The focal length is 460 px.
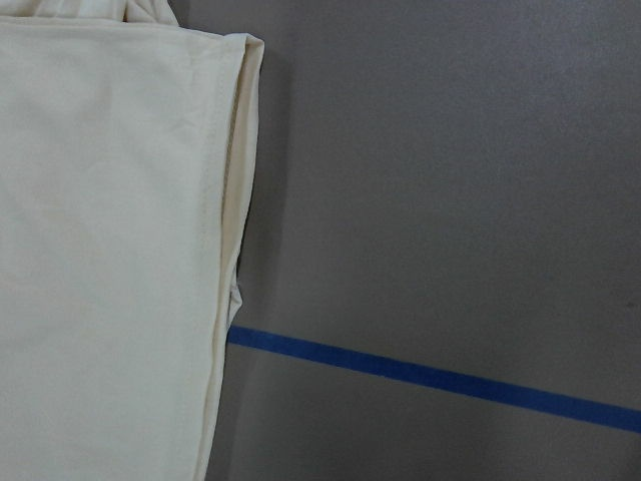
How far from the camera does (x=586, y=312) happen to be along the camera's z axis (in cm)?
21.6

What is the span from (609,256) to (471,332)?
0.072 metres

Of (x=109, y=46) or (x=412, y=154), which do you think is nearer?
(x=412, y=154)

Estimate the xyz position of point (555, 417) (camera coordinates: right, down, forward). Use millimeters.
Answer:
(110, 84, 217)

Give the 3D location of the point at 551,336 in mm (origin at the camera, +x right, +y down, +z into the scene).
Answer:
(108, 46, 219)

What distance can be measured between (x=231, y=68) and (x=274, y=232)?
0.088m

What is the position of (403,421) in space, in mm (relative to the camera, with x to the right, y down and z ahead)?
(41, 91, 231)

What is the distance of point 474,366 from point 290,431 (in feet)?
0.325

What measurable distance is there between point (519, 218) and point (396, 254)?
61 millimetres

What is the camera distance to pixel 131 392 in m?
0.249

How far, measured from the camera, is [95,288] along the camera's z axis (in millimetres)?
255

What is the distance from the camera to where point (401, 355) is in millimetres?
232

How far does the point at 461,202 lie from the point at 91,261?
0.200 metres

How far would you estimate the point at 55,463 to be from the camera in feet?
0.845

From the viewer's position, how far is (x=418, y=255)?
23.2 cm

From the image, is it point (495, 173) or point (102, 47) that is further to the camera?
point (102, 47)

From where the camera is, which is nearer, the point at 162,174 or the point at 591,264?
the point at 591,264

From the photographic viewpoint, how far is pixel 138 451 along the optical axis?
0.818 feet

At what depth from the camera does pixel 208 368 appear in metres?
0.242

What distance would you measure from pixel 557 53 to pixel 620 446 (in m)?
0.186

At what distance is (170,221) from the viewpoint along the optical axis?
9.68 inches
